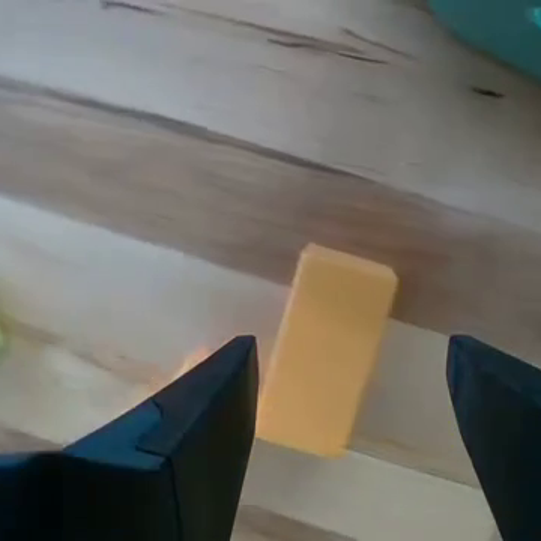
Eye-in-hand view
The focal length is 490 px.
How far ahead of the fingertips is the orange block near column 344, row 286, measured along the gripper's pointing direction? 1.5 inches
